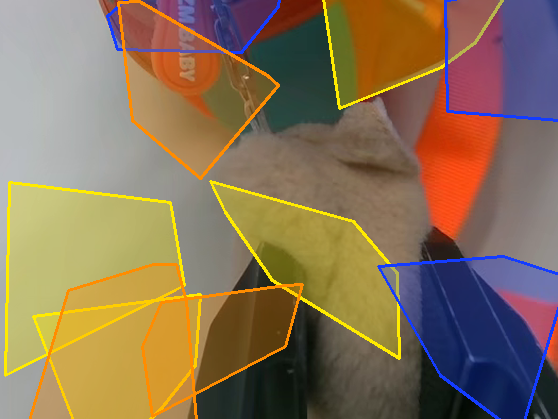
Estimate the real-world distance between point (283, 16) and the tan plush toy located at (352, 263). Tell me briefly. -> approx 2.9 in
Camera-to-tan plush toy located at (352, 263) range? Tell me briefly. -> It's roughly 2.9 in from the lens.
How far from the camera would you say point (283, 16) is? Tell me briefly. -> Roughly 4.4 in.
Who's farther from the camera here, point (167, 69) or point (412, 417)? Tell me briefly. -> Point (167, 69) is the farther one.
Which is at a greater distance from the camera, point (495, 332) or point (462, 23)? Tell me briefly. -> Looks like point (462, 23).
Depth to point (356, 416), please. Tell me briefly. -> Roughly 2.7 in.
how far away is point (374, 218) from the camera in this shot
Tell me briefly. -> Around 3.0 in.
